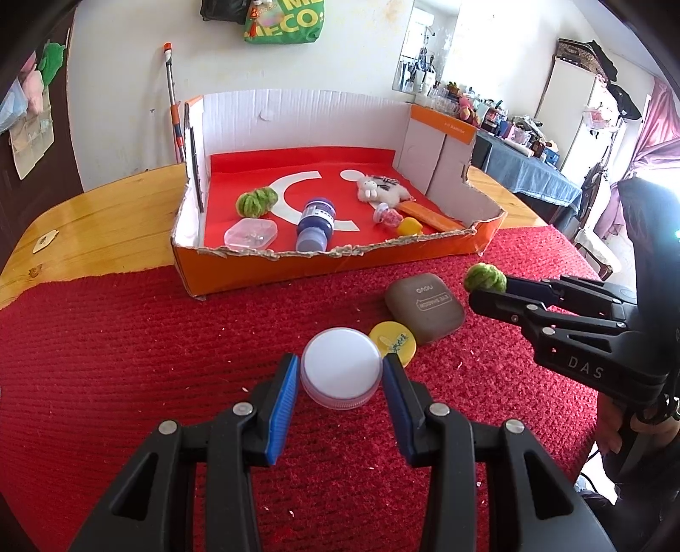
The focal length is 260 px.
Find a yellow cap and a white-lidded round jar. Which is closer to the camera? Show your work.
Yellow cap: at (393, 338), depth ≈ 14.8 cm
White-lidded round jar: at (341, 374), depth ≈ 11.4 cm
Compare the depths: 11.4 < 14.8
Closer: white-lidded round jar
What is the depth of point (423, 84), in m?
1.021
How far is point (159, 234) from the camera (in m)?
0.200
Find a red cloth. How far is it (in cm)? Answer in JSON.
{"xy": [128, 361], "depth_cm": 11.7}
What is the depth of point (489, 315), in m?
0.148
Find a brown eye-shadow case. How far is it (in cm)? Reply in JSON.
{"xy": [425, 308], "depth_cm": 15.8}
